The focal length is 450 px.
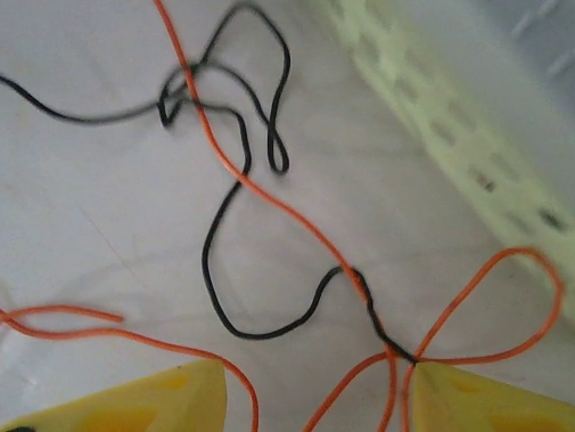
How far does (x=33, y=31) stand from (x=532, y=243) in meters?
0.157

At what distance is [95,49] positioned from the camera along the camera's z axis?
14.0cm

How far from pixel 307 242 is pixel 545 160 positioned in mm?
79

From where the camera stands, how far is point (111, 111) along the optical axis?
0.452ft

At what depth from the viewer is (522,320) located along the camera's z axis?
126 mm

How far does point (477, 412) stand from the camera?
67 mm

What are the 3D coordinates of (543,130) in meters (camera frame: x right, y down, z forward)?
(0.034, -0.011, 0.057)

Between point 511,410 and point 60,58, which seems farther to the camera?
point 60,58

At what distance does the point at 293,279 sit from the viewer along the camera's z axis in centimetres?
13.0

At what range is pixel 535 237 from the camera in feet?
0.344

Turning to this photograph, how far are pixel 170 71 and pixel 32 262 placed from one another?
0.069 meters

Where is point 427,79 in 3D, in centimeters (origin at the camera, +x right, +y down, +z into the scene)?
(3.1, -3.0, 9.8)

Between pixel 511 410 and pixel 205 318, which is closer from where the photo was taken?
pixel 511 410

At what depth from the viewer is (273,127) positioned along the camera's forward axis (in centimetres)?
13.5

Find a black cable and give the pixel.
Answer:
(212, 293)

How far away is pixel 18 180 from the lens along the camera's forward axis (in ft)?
0.447

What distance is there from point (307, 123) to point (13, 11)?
0.097 m
